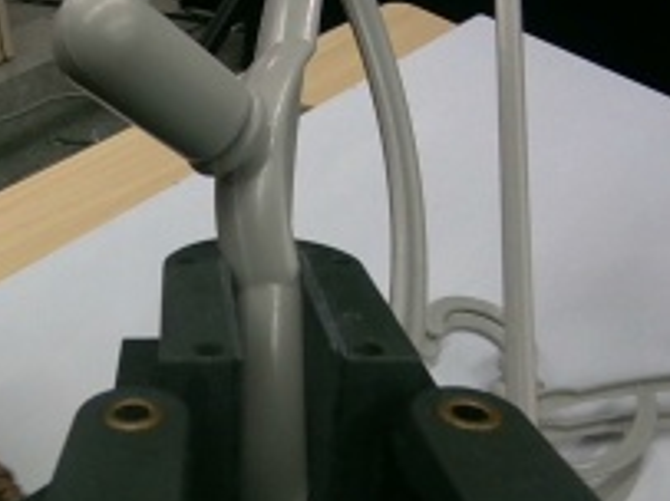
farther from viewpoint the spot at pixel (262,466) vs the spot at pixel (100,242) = The spot at pixel (100,242)
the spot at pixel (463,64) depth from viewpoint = 666 mm
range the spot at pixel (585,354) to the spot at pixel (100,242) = 308 mm
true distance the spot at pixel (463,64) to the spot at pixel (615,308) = 276 mm
